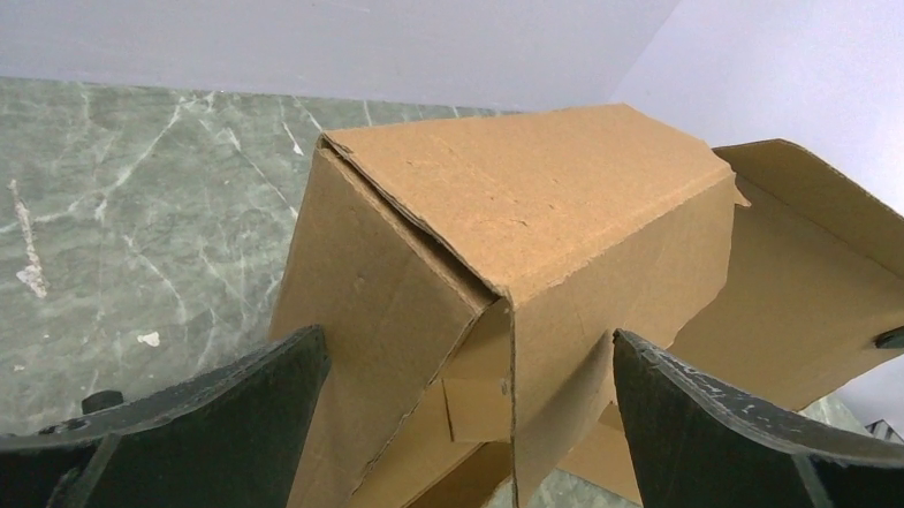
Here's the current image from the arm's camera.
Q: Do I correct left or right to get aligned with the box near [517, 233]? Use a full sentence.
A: To bring the tool in line with the box near [517, 233], nudge it right.
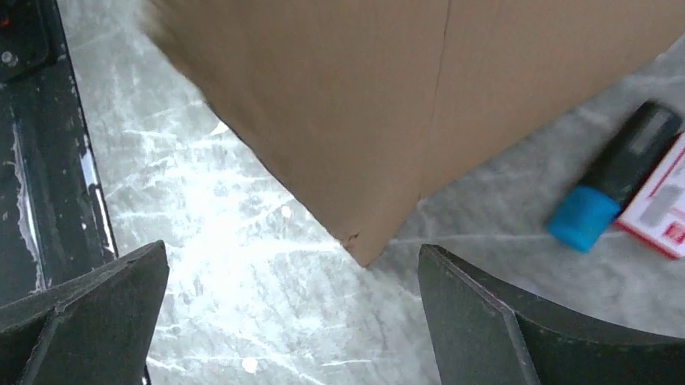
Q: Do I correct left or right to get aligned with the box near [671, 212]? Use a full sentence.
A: To bring the tool in line with the box near [671, 212], nudge it right.
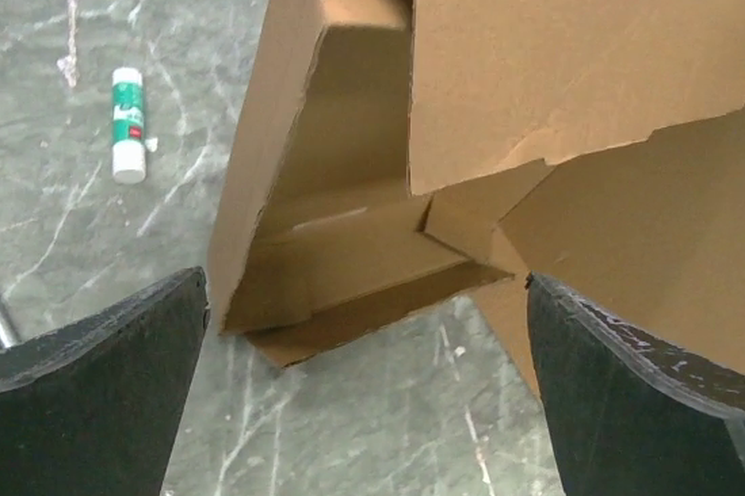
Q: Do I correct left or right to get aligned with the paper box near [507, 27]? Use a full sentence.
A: To bring the tool in line with the paper box near [507, 27], nudge it right.
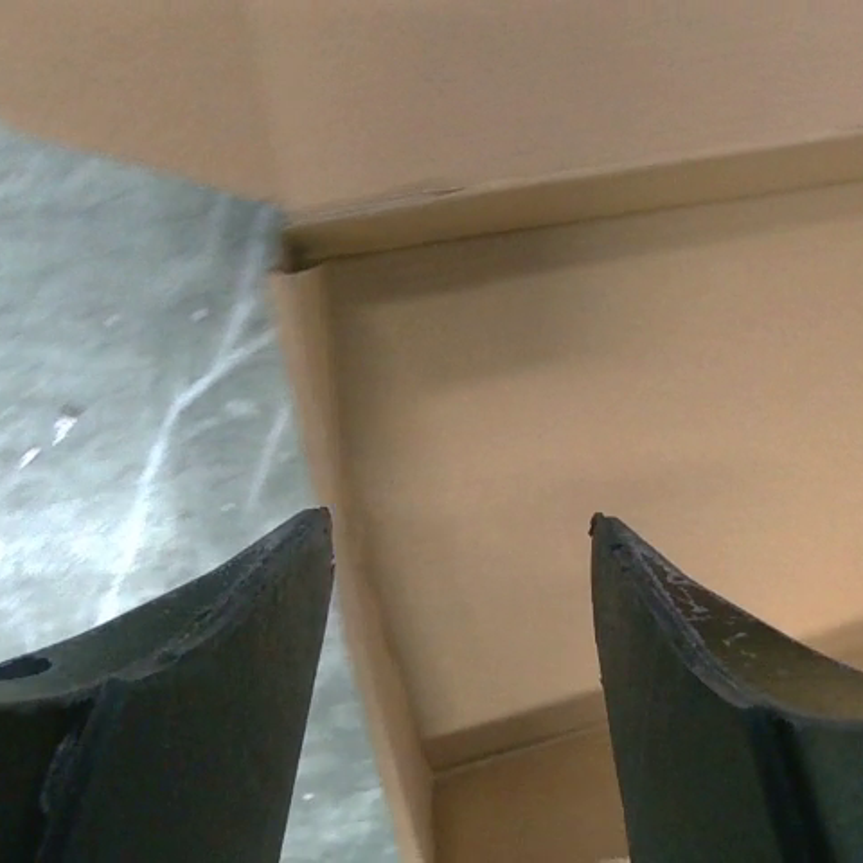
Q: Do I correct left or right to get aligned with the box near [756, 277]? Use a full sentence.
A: To bring the tool in line with the box near [756, 277], nudge it right.
